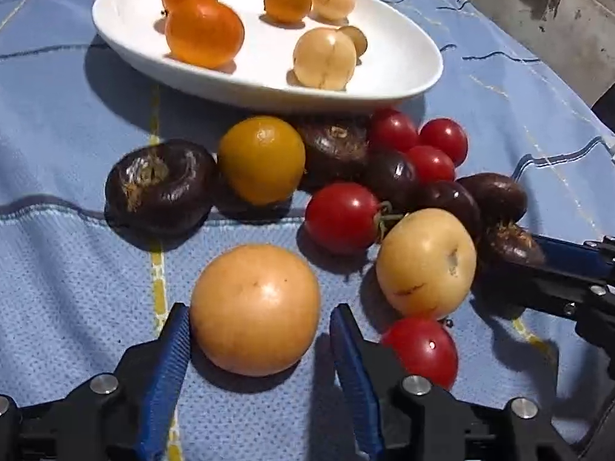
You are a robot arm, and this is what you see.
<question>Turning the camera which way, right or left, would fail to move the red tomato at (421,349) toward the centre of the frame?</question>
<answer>Left</answer>
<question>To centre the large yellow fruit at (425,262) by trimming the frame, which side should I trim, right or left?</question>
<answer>Left</answer>
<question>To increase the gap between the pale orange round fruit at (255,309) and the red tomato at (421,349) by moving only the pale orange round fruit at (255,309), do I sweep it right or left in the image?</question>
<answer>Left</answer>
